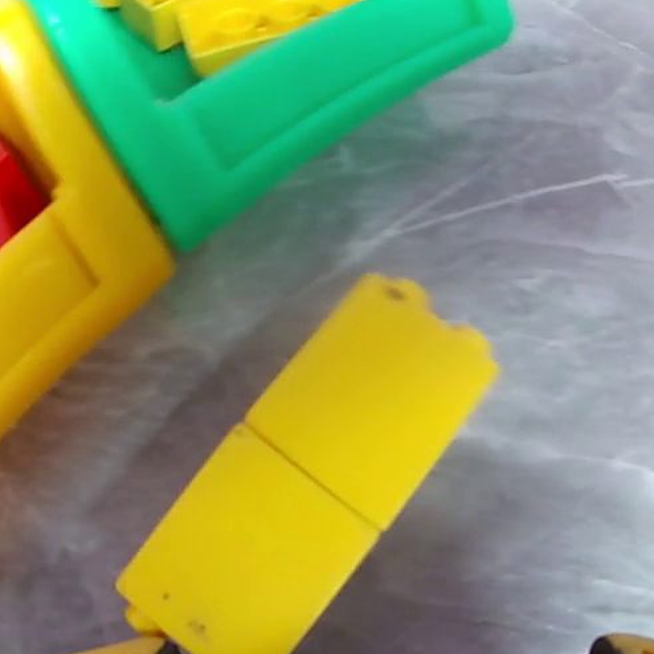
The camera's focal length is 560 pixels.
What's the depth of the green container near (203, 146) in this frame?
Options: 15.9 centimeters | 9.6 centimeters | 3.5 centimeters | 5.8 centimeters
9.6 centimeters
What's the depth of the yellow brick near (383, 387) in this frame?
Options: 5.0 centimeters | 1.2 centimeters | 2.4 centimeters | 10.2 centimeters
10.2 centimeters
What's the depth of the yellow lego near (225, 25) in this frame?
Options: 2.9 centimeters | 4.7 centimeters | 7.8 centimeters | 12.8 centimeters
12.8 centimeters
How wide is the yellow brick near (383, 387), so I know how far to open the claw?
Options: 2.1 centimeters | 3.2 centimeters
3.2 centimeters
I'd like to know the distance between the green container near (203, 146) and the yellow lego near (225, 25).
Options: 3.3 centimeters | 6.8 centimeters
6.8 centimeters
